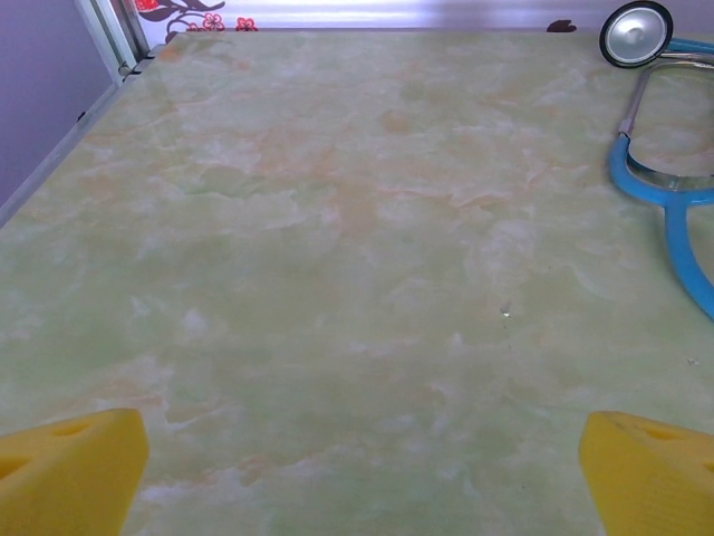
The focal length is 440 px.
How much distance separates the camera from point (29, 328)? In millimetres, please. Maybe 199 millimetres.
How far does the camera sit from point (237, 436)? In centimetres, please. About 16 centimetres from the camera.
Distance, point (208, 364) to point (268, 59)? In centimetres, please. Approximately 28 centimetres.
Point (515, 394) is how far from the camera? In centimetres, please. Roughly 17 centimetres from the viewpoint.
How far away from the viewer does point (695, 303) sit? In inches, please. Estimated at 8 inches.
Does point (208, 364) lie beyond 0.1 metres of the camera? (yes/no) Yes
